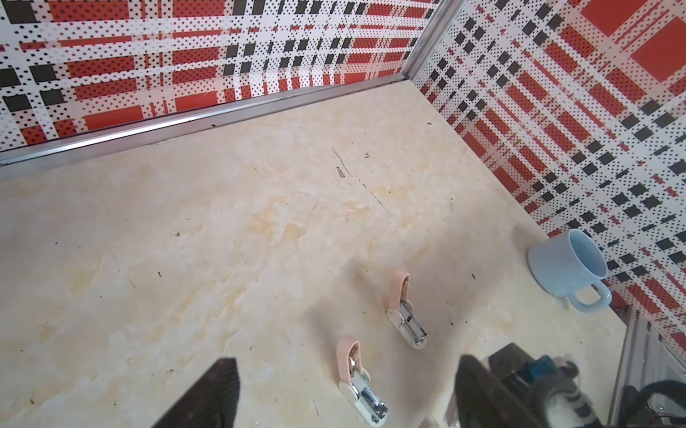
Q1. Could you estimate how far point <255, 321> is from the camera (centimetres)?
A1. Looks like 36.3 centimetres.

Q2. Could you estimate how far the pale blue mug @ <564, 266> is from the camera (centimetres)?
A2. Looks like 55.0 centimetres.

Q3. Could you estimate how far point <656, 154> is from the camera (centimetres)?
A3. Looks like 56.3 centimetres.

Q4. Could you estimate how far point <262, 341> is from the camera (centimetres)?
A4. Looks like 35.7 centimetres.

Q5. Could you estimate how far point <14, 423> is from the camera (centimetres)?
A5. Looks like 25.7 centimetres.

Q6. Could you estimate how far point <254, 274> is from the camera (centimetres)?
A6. Looks like 38.9 centimetres.

